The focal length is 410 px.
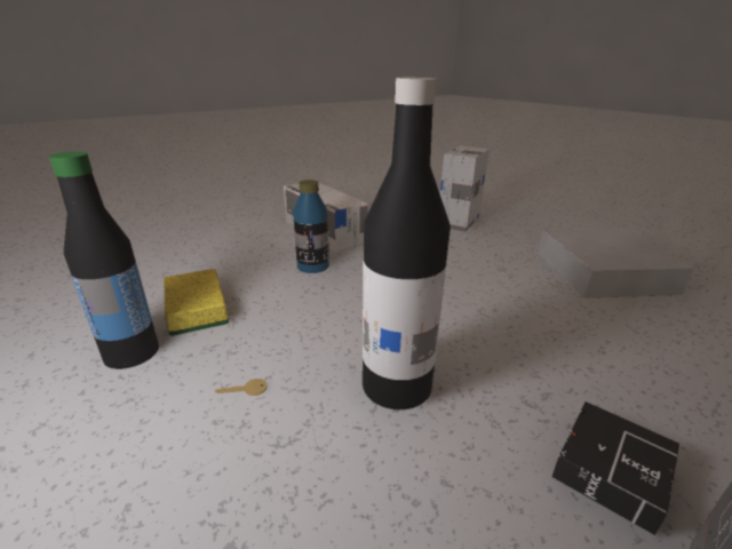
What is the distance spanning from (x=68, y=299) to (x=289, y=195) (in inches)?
16.22

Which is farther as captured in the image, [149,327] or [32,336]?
[32,336]

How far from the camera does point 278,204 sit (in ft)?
3.23

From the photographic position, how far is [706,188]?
3.788 feet

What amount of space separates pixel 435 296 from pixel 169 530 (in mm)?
276

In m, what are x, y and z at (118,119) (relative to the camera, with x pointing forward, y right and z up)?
(2.188, -1.315, 0.823)

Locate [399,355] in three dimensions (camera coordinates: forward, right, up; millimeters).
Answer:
(383, 31, -75)

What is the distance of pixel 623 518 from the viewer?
32.0 cm

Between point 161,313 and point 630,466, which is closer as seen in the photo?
point 630,466

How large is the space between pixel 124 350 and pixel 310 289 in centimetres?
25.8

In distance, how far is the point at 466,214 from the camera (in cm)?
82.7

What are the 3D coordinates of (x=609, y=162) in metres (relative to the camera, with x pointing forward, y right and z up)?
(1.419, 0.837, 0.384)

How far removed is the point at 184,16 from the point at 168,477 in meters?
2.67

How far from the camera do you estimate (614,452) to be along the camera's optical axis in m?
0.34

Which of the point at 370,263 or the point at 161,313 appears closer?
the point at 370,263

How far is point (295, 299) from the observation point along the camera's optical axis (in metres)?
0.60

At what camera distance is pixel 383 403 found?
416mm

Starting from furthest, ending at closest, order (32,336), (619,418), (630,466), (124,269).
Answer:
(32,336) > (124,269) > (619,418) > (630,466)

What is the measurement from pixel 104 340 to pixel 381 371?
0.991ft

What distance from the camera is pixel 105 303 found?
0.42m

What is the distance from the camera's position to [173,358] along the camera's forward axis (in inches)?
18.96

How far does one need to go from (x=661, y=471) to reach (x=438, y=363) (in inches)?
8.70

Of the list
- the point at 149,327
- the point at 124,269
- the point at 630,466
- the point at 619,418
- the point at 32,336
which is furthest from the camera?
the point at 32,336
